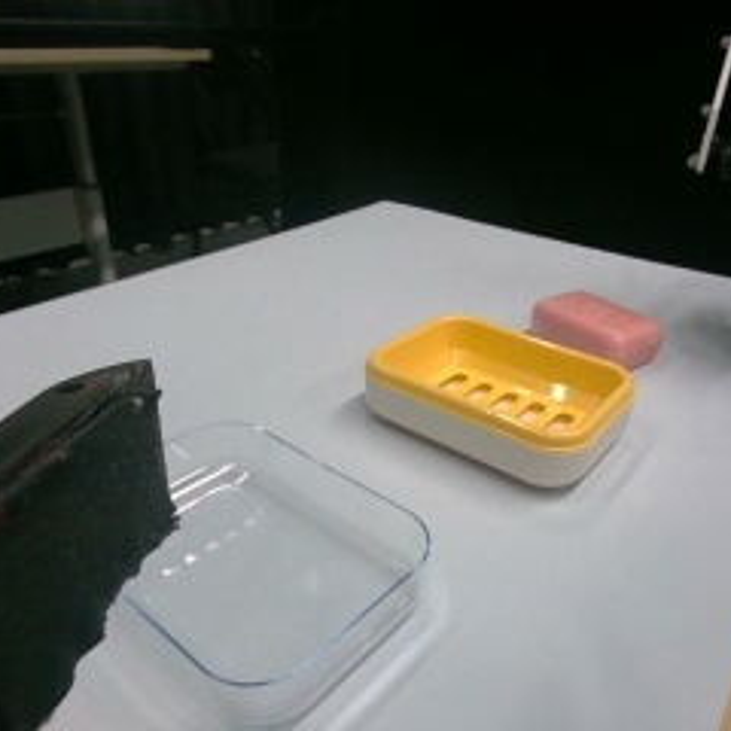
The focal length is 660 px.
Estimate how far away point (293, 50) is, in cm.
146.2
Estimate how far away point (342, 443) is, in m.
0.35
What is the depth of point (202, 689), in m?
0.22
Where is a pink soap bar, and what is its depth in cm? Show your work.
Pixel: (580, 321)
Edges: (538, 306), (656, 346)
Size in the image = sqrt((656 - 538)^2 + (346 - 306)^2) = 125 px
Real size: about 8.2 cm
Depth = focal length * real size / size in the image = 660 * 8.2 / 125 = 43.3 cm
